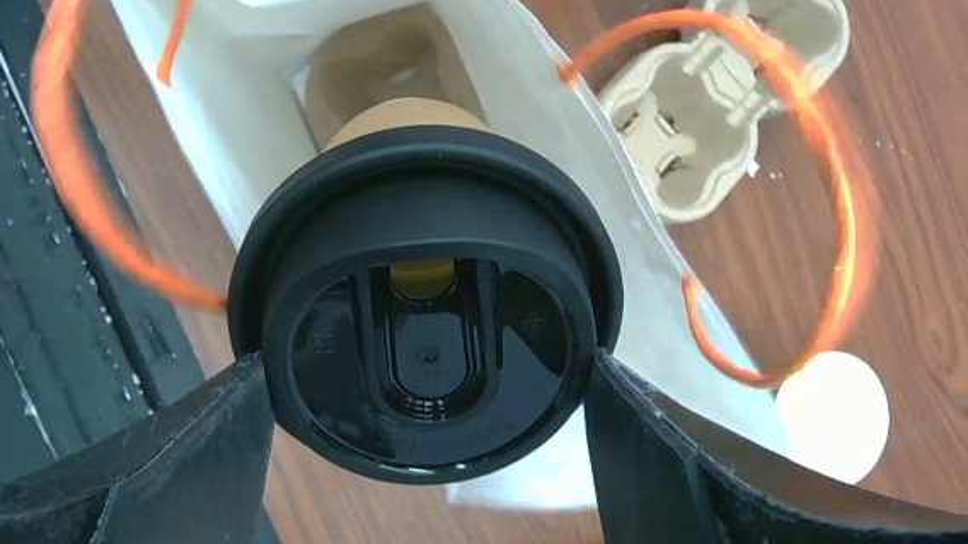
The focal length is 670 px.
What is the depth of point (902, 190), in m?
0.557
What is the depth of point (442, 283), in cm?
14.2
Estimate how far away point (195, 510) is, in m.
0.093
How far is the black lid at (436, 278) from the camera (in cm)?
14.5
